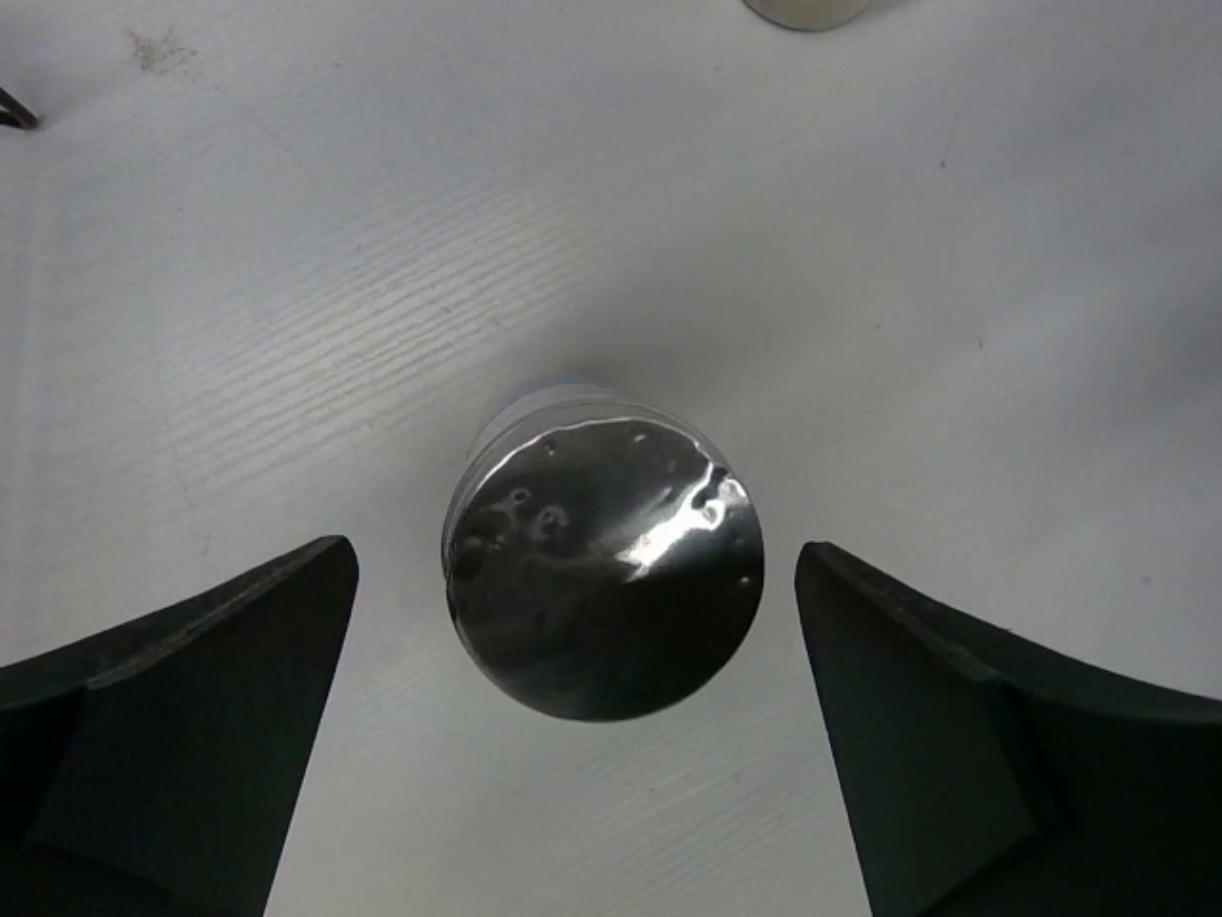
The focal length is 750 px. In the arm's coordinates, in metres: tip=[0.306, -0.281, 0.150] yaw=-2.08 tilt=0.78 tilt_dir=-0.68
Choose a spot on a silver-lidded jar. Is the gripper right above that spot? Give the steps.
Silver-lidded jar: pixel (604, 543)
Where the gripper would land: (575, 555)
Gap right in the image ≈ 0.003 m
Gap up in the image ≈ 0.006 m
Image right, in the arm's axes = (cos(yaw), sin(yaw)) = (cos(-2.08), sin(-2.08)) = (-0.487, -0.873)
Image up, in the arm's axes = (-sin(yaw), cos(yaw)) = (0.873, -0.487)
Move = gap right · image right + gap up · image up = 0.003 · (-0.487, -0.873) + 0.006 · (0.873, -0.487) = (0.004, -0.006) m
New position = tip + move = (0.306, -0.281) + (0.004, -0.006) = (0.310, -0.287) m
Length of the move = √(0.004² + (-0.006)²) = 0.007 m
Lined up (within 0.02 m)? 0.007 < 0.02, so yes
